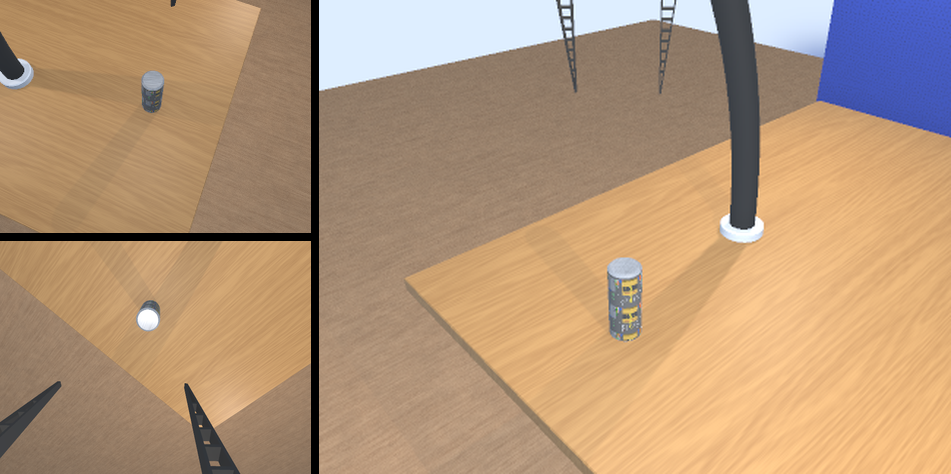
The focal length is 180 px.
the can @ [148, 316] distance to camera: 39.7 cm.
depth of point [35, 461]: 208.0 cm.
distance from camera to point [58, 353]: 152.2 cm.
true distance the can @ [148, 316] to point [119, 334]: 18.6 cm.
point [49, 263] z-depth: 47.9 cm.
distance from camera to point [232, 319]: 53.0 cm.
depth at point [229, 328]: 54.0 cm.
